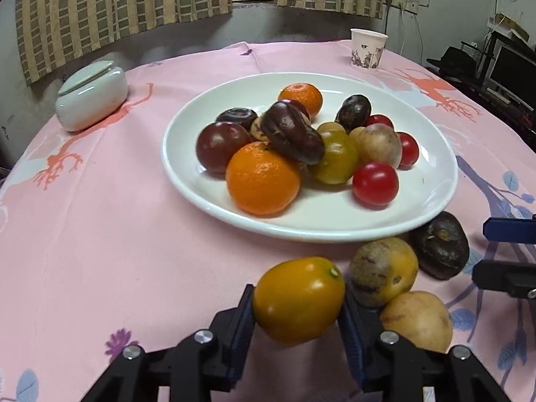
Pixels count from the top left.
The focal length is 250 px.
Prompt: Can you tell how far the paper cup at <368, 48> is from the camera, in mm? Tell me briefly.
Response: The camera sees the paper cup at <368, 48> at a depth of 355 mm.

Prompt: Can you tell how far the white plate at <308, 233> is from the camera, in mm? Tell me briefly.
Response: The camera sees the white plate at <308, 233> at a depth of 119 mm.

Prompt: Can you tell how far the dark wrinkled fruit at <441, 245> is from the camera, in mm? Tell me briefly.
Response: The camera sees the dark wrinkled fruit at <441, 245> at a depth of 137 mm.

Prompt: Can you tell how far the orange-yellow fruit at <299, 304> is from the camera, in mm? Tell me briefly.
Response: The camera sees the orange-yellow fruit at <299, 304> at a depth of 91 mm.

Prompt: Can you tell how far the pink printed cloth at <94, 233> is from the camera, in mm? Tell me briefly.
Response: The camera sees the pink printed cloth at <94, 233> at a depth of 148 mm.

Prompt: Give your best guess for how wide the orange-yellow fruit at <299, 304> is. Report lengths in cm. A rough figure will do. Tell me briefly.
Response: Side to side, the width of the orange-yellow fruit at <299, 304> is about 4 cm.

